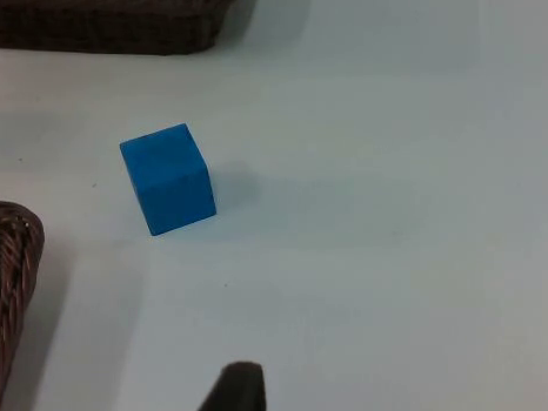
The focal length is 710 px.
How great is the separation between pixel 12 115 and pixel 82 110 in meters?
0.06

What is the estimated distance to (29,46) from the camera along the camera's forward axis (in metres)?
0.65

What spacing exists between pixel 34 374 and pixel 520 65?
0.45 metres

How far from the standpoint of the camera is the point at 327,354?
1.429ft

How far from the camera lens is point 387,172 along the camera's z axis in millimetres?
533

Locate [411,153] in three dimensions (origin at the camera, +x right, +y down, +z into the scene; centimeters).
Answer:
(10.5, -4.0, 54.4)

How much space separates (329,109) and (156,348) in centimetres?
24.6

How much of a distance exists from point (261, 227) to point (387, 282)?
0.10 m

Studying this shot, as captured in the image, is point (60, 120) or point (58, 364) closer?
point (58, 364)

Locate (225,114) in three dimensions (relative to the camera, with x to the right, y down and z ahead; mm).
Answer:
(-40, -74, 587)

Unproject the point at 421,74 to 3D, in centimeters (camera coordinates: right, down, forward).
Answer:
(12.5, -11.1, 60.5)

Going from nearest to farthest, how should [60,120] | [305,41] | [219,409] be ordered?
[219,409] → [60,120] → [305,41]

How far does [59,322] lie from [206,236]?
111 millimetres

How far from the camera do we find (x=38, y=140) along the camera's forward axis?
58.0 cm

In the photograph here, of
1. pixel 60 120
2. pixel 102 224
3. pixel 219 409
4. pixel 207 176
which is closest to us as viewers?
pixel 219 409

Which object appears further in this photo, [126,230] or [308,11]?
[308,11]

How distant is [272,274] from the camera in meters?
0.48

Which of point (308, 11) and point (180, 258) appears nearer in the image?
point (180, 258)

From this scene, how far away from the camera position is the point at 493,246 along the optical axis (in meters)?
0.48

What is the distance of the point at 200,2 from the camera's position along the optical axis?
576 mm

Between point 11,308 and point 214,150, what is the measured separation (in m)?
0.21

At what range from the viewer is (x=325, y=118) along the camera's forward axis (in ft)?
1.89

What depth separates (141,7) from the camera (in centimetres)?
58.0
